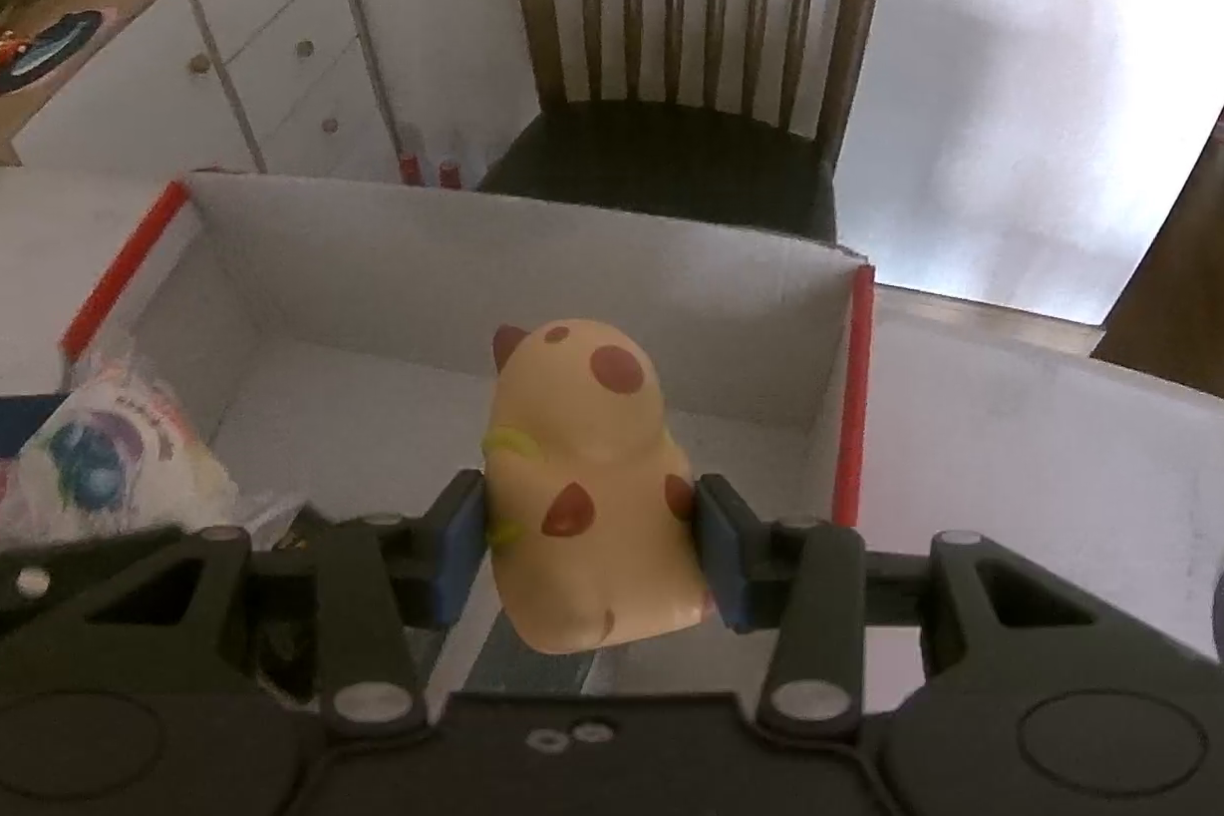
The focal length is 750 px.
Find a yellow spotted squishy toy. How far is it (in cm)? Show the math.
Position in the image: (586, 477)
Endpoints: (566, 320), (609, 644)
Apparent size = sqrt((609 - 566)^2 + (644 - 320)^2) = 327 px
True size ≈ 6.2 cm
Distance from the camera = focal length * true size / apparent size = 750 * 6.2 / 327 = 14.2 cm
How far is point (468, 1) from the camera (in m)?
1.00
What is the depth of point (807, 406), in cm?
29.1
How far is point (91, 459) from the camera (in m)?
0.15
